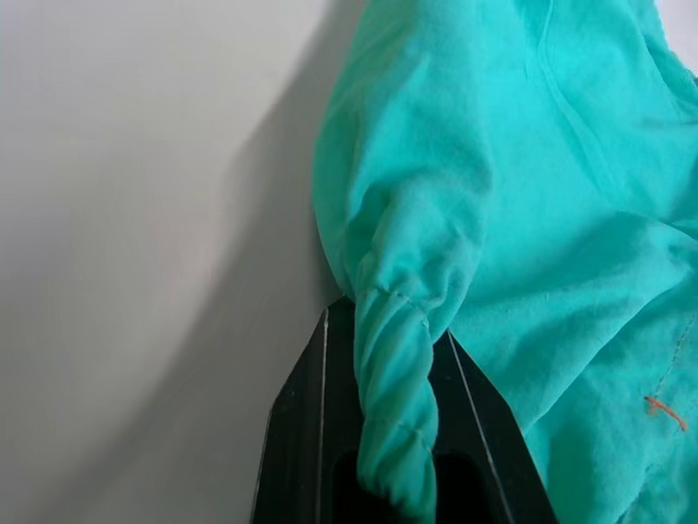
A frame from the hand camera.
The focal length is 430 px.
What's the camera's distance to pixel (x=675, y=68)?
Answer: Around 207mm.
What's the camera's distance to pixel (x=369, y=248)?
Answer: Around 80mm.
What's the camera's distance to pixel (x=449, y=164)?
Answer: Around 89mm.
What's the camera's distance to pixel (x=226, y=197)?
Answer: Around 104mm.
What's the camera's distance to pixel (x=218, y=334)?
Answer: Around 93mm.
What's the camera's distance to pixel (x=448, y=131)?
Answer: Around 92mm.
